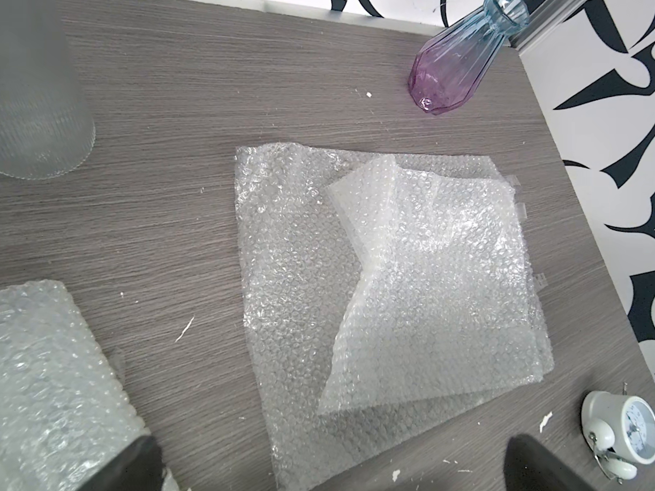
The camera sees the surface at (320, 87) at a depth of 45.8 centimetres.
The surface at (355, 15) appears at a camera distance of 55.1 centimetres.
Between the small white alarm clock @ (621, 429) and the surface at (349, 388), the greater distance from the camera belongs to the small white alarm clock @ (621, 429).
